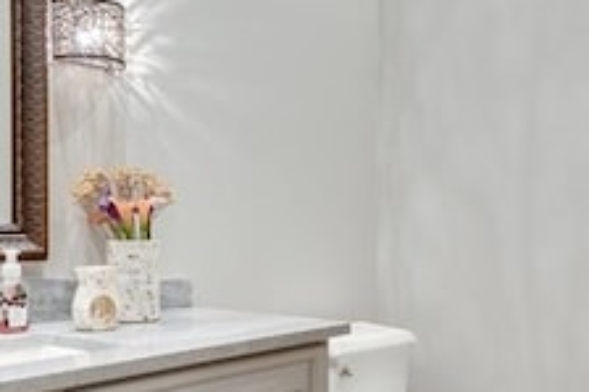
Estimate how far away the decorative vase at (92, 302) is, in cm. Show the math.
Opposite edges: (95, 265), (95, 331)
True span ≈ 15.0 cm
Apparent span = 331 − 265 = 66 px
Focal length ≈ 790 px
Distance from the camera = focal length × true span ÷ apparent span = 790 × 15.0 ÷ 66 = 179.5 cm
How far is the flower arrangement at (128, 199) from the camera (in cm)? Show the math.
Opposite edges: (72, 195), (171, 195)
True span ≈ 24.8 cm
Apparent span = 171 − 72 = 99 px
Distance from the camera = focal length × true span ÷ apparent span = 790 × 24.8 ÷ 99 = 197.9 cm
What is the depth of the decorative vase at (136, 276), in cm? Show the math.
Opposite edges: (131, 239), (138, 323)
True span ≈ 20.1 cm
Apparent span = √((138 − 131)² + (323 − 239)²) = 84 px
Distance from the camera = focal length × true span ÷ apparent span = 790 × 20.1 ÷ 84 = 189.0 cm
